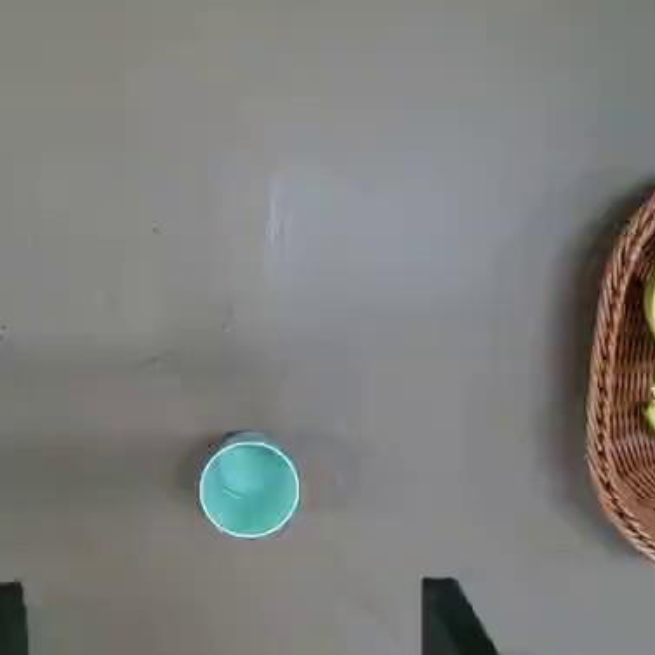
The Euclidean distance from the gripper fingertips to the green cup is 432 millimeters.
